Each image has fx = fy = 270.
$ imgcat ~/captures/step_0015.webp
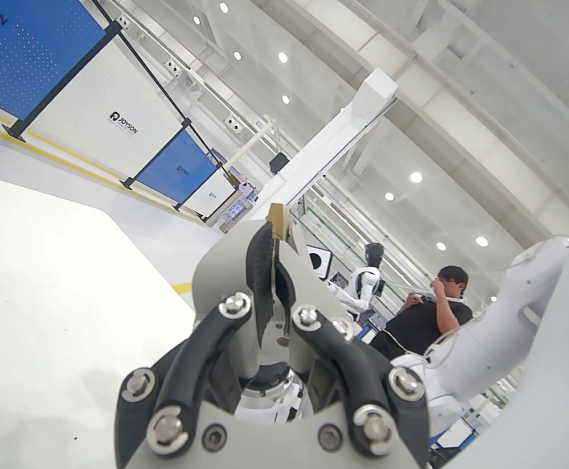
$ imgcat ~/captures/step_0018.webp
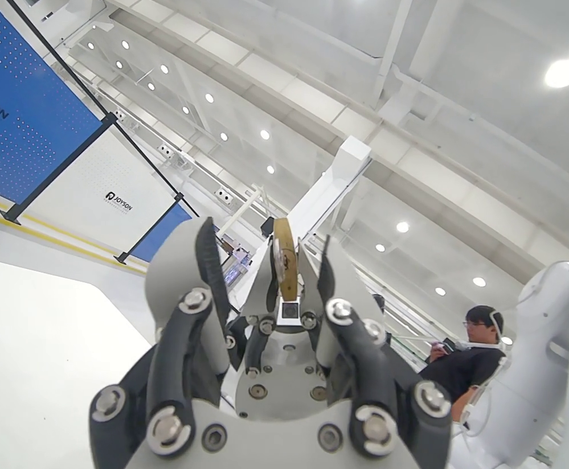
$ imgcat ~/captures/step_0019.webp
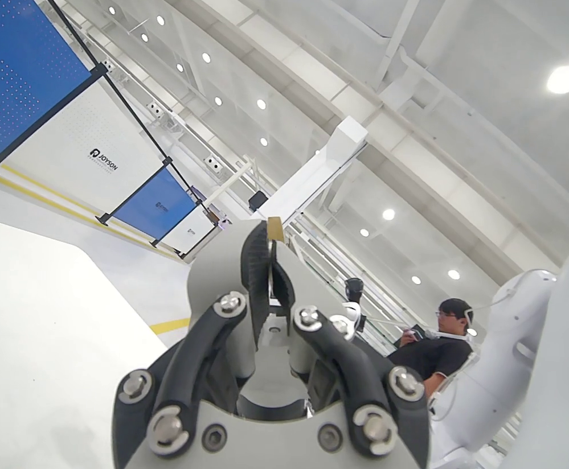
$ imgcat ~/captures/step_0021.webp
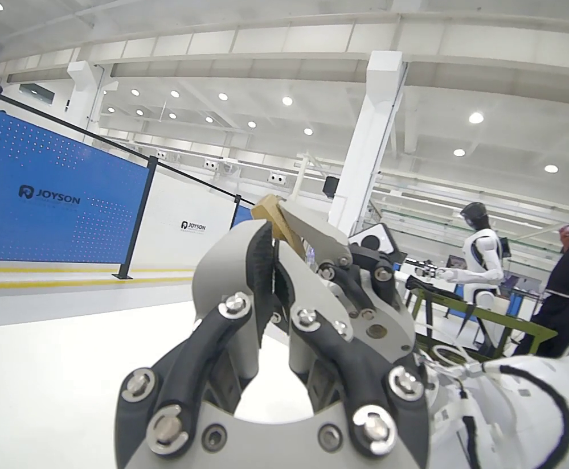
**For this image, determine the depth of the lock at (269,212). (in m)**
That's 0.15 m.

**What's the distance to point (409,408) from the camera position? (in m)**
0.06 m.

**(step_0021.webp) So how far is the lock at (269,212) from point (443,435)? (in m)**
Around 0.18 m.

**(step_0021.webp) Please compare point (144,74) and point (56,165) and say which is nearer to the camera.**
The closer one is point (56,165).

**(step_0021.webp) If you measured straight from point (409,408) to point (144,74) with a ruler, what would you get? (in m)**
Best guess: 8.92 m.

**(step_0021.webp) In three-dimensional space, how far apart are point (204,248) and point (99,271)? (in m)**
Around 1.31 m, point to point.

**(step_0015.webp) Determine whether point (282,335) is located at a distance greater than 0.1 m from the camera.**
yes

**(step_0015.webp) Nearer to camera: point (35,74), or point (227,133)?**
The nearer one is point (35,74).

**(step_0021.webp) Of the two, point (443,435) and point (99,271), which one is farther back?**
The more distant is point (99,271).

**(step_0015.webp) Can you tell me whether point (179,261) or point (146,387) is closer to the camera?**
point (146,387)

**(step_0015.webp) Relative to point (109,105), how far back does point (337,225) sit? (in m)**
Point (337,225) is farther by 3.91 m.

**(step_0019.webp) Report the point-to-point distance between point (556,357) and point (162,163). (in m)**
roughly 3.73 m

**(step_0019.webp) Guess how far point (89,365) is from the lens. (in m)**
Looks like 0.38 m.

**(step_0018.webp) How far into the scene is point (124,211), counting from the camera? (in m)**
Estimated at 2.94 m.

